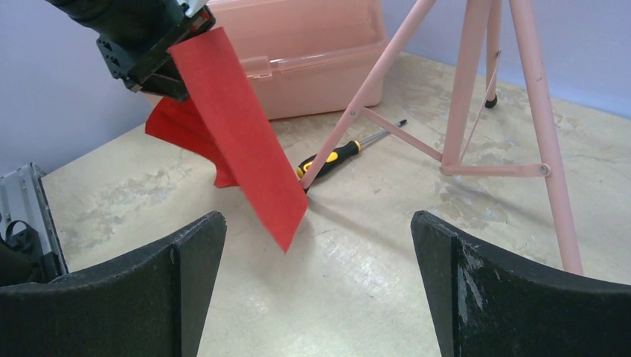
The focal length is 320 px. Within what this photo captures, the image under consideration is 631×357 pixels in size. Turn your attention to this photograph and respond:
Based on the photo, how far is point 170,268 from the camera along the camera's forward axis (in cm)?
9.5

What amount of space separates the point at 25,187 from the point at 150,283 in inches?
26.36

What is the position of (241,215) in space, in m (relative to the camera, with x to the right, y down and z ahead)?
(-0.110, 0.043, 0.445)

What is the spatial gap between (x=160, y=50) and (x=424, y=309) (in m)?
0.342

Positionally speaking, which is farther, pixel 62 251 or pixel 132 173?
pixel 132 173

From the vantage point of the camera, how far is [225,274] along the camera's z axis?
1.264 ft

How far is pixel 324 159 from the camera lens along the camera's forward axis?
390 millimetres

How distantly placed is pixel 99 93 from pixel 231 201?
0.392 m

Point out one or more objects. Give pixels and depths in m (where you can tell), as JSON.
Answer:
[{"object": "yellow-and-black screwdriver", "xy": [335, 155]}, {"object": "stand", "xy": [362, 93], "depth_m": 0.325}]

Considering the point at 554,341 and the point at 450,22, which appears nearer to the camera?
the point at 554,341

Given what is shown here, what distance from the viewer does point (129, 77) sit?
27.4 centimetres

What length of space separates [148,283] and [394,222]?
34.3cm

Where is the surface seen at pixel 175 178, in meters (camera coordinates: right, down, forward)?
(-0.236, -0.008, 0.519)

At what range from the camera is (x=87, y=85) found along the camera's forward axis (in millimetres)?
599

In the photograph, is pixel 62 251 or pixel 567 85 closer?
pixel 62 251

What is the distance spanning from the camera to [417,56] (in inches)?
26.15

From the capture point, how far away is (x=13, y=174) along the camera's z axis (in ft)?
1.933

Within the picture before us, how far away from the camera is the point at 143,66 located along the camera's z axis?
0.273 m
